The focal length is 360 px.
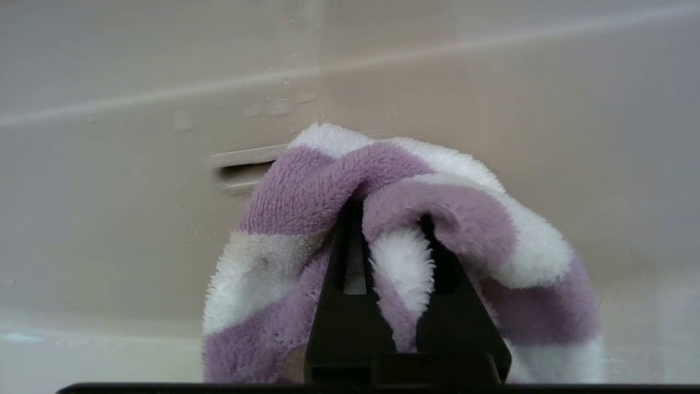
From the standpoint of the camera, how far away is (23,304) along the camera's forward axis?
0.189 metres

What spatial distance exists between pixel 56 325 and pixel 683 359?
0.296 meters

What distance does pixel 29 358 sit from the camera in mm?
193

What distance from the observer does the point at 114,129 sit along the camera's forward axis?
152 mm

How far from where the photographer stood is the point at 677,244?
0.401ft

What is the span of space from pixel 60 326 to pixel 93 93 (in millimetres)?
129

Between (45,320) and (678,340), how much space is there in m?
0.301

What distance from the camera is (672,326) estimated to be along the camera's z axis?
5.50 inches

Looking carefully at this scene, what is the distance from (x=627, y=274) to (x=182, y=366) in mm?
212

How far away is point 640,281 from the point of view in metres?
0.132

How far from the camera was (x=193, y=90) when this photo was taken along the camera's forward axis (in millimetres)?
144

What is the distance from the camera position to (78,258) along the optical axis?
17.4 cm

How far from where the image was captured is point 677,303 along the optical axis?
5.36 inches

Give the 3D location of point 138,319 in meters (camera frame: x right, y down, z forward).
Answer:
(-0.115, 0.064, 0.191)

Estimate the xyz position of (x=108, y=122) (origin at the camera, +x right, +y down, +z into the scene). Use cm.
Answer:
(-10.4, -3.4, 15.2)

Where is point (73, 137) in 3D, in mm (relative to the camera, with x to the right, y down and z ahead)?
(-122, -29, 155)
